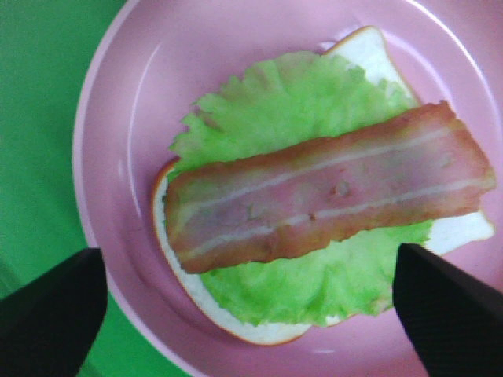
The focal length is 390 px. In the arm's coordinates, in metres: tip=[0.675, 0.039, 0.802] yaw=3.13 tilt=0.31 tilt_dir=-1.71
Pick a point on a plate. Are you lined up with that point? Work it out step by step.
Plate: pixel (167, 53)
Where the gripper would land: (243, 242)
Offset right in the image ≈ -0.035 m
Offset up in the image ≈ 0.082 m
Image right, in the arm's axes = (cos(yaw), sin(yaw)) = (cos(3.13), sin(3.13)) = (-1.000, 0.012)
Image up, in the arm's axes = (-sin(yaw), cos(yaw)) = (-0.012, -1.000)
Move = offset right × image right + offset up × image up = -0.035 × (-1.000, 0.012) + 0.082 × (-0.012, -1.000) = (0.034, -0.082) m
New position = tip + move = (0.675, 0.039) + (0.034, -0.082) = (0.709, -0.043) m
Length of the move = √(0.034² + (-0.082)²) = 0.089 m
Lined up (within 0.02 m)? 0.089 ≥ 0.02, so no
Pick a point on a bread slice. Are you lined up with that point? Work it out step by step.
Bread slice: pixel (364, 49)
Where the gripper would land: (243, 242)
Offset right in the image ≈ 0.052 m
Offset up in the image ≈ 0.084 m
Image right, in the arm's axes = (cos(yaw), sin(yaw)) = (cos(3.13), sin(3.13)) = (-1.000, 0.012)
Image up, in the arm's axes = (-sin(yaw), cos(yaw)) = (-0.012, -1.000)
Move = offset right × image right + offset up × image up = 0.052 × (-1.000, 0.012) + 0.084 × (-0.012, -1.000) = (-0.053, -0.083) m
New position = tip + move = (0.675, 0.039) + (-0.053, -0.083) = (0.622, -0.044) m
Length of the move = √((-0.053)² + (-0.083)²) = 0.098 m
Lined up (within 0.02 m)? 0.098 ≥ 0.02, so no
